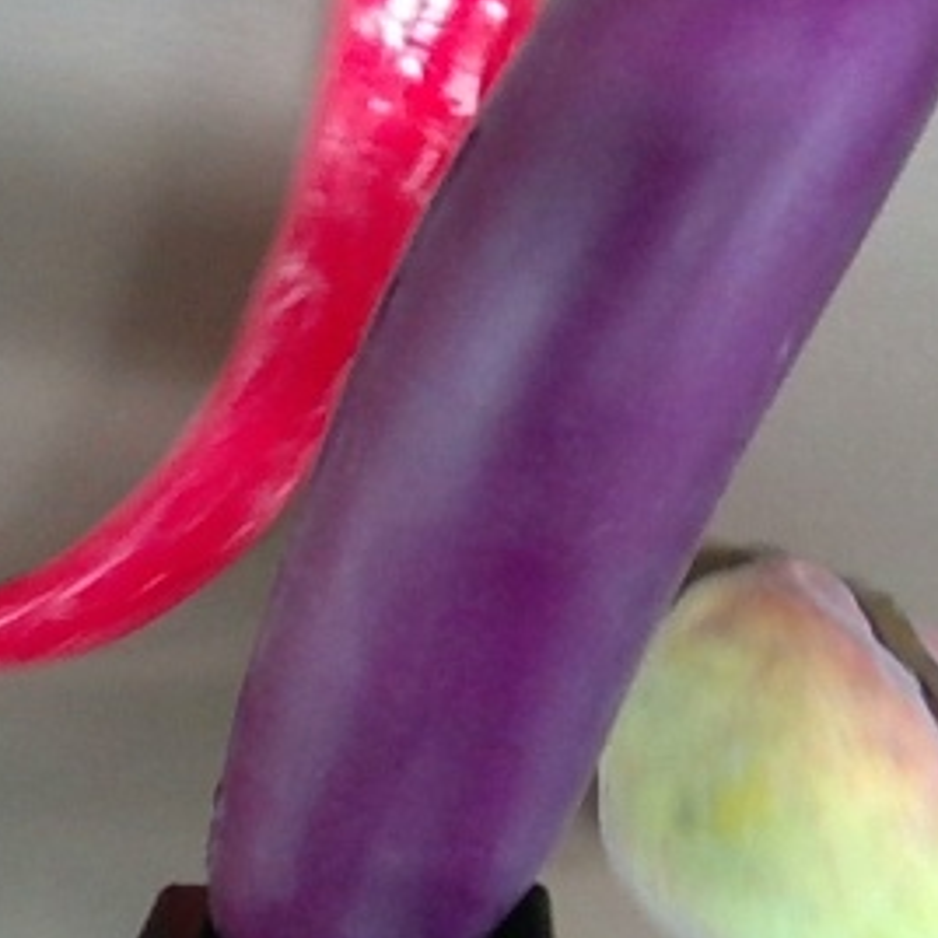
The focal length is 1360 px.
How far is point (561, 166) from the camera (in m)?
0.113
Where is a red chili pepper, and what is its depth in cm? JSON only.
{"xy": [435, 1], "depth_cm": 18.8}
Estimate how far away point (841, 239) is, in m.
0.119
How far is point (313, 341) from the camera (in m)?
0.204
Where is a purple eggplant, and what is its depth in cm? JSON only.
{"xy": [638, 243], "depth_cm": 11.2}
